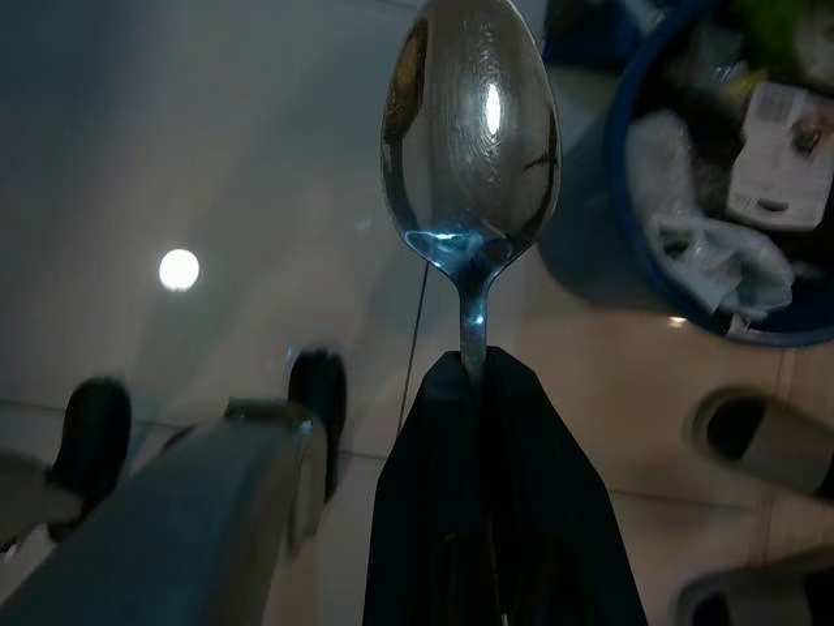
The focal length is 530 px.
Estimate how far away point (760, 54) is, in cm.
42.4
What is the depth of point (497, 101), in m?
0.110
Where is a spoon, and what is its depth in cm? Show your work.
Location: (472, 124)
Edge pixels: (383, 189), (558, 189)
Apparent size = 558 - 383 = 175 px
Real size: about 4.0 cm
Depth = focal length * real size / apparent size = 530 * 4.0 / 175 = 12.1 cm
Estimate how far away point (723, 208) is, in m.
0.449
